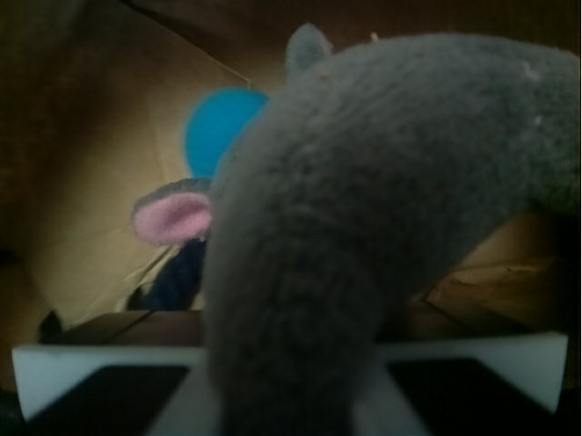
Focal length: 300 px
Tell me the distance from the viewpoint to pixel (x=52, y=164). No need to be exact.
0.15 m

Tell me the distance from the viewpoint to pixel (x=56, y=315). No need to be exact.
0.15 m

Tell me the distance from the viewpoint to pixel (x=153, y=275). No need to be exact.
0.14 m

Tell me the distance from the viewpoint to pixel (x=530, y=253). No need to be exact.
0.11 m

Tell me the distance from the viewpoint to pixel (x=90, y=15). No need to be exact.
0.13 m

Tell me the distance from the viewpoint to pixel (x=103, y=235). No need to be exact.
0.15 m

